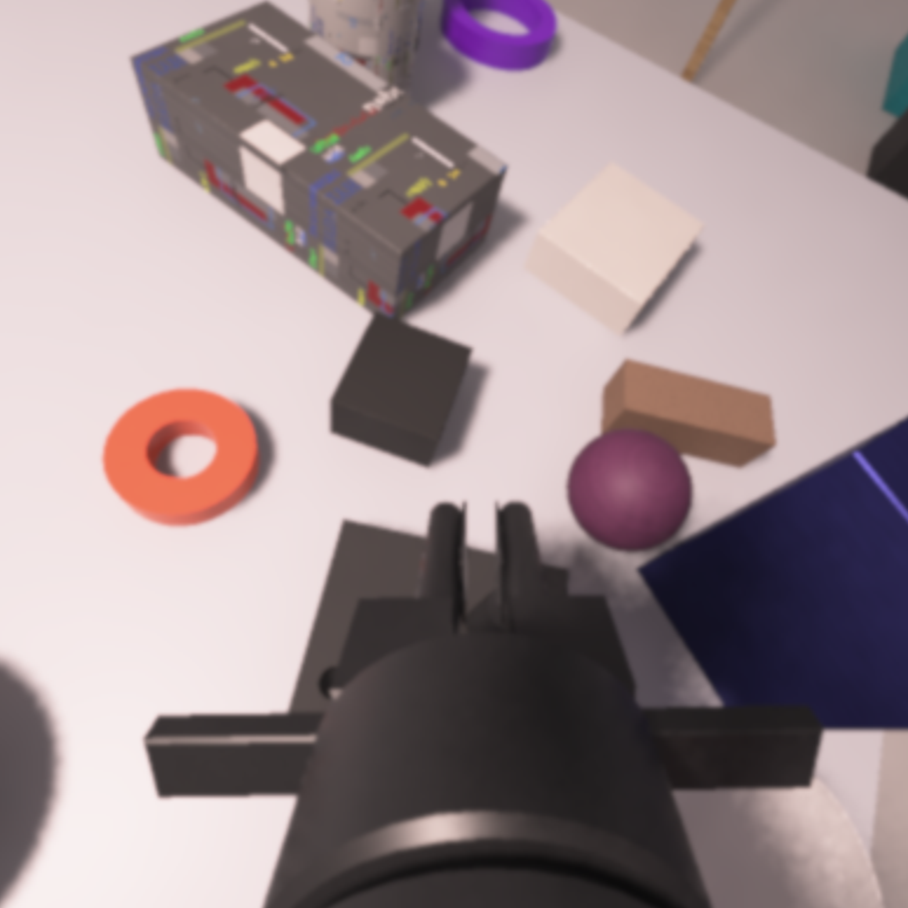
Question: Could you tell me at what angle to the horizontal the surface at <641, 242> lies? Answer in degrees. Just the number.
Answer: 0

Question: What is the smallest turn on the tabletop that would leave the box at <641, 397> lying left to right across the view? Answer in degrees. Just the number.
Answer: 9

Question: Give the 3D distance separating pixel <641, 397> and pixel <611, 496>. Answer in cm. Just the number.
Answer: 8

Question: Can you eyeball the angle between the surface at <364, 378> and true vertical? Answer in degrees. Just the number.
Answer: 90

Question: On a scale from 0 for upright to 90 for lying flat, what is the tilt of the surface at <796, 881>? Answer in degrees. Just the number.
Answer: 90

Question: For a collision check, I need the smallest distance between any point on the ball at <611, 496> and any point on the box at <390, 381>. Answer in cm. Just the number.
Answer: 7

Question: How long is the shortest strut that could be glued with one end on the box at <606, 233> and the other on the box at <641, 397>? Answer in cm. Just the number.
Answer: 5

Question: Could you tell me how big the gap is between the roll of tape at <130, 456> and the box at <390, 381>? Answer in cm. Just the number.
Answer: 4

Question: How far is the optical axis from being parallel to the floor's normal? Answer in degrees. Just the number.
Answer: 26

